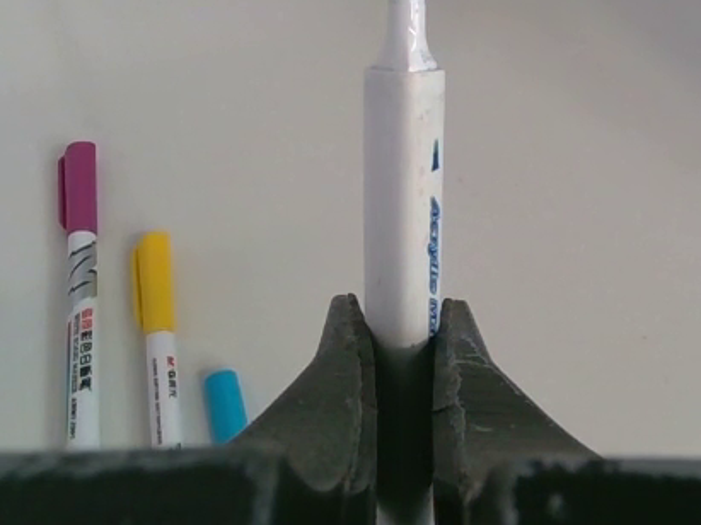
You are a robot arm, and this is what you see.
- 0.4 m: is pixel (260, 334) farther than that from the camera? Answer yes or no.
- No
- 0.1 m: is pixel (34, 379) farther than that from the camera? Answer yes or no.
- Yes
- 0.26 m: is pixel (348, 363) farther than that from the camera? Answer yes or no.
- No
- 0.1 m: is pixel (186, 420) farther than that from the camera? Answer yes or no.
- Yes
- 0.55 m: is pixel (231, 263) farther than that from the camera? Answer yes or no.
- No
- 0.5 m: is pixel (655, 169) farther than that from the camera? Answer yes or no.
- No
